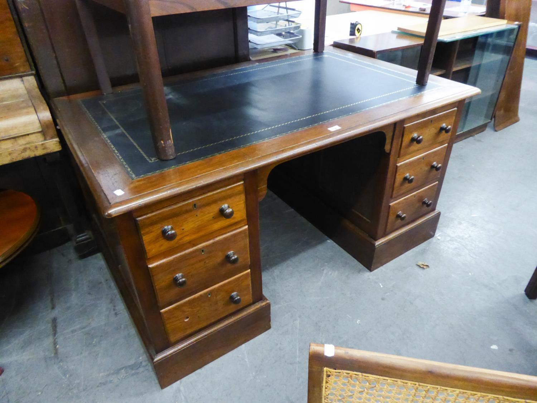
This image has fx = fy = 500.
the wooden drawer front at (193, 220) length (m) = 0.32
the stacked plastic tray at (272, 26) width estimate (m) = 0.26
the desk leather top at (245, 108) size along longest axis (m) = 1.20
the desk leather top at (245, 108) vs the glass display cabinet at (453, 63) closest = desk leather top
